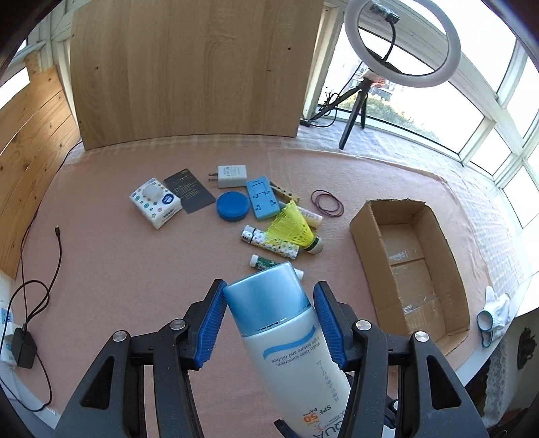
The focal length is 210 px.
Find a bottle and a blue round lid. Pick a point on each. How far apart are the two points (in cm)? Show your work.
Bottle: at (276, 318), depth ≈ 9.1 cm
Blue round lid: at (232, 204), depth ≈ 30.6 cm
Offset in the image plane ≈ 9.9 cm
Depth offset = 30.6 − 9.1 = 21.5 cm
Total distance = √(offset in the image plane² + depth offset²) = √(9.9² + 21.5²) = 23.7 cm
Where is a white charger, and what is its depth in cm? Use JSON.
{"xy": [229, 175], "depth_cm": 32.1}
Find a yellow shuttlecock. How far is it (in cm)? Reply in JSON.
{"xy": [289, 225], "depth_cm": 27.8}
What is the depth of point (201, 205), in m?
0.310
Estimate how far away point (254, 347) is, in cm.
9.0
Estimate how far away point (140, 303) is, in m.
0.219
